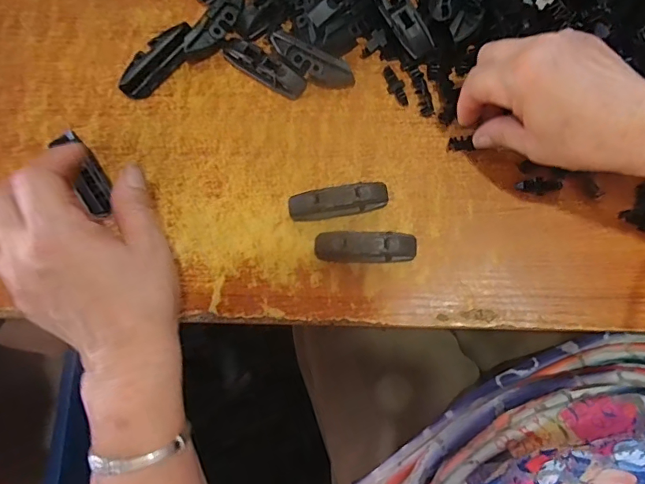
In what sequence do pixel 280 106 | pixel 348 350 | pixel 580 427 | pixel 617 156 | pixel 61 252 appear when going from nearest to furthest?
pixel 617 156
pixel 61 252
pixel 580 427
pixel 280 106
pixel 348 350

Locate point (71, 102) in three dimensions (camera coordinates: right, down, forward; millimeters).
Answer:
(-197, -113, 397)

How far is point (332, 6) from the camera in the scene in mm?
343

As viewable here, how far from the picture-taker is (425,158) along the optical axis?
349mm

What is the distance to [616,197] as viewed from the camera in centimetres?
32.2

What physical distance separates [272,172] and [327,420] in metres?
0.243

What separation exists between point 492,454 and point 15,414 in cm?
63.2

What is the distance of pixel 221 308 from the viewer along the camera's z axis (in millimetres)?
350

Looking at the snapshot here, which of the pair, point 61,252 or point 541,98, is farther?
point 61,252

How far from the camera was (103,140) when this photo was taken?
0.388m

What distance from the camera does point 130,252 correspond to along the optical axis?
11.34 inches

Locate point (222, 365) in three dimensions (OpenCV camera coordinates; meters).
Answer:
(-0.168, 0.214, 0.853)

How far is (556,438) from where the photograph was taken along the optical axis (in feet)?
1.042

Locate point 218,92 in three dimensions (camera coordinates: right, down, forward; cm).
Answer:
(-8.1, -12.2, 38.3)

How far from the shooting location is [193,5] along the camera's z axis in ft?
1.313

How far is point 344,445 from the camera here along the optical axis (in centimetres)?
42.4

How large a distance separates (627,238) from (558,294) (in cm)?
7.0

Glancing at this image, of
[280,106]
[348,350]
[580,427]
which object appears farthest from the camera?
[348,350]

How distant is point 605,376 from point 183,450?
0.305m

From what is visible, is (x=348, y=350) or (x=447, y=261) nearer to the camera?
(x=447, y=261)

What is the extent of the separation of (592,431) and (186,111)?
0.385m

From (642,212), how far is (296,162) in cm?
26.7

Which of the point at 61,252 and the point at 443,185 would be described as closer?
the point at 61,252
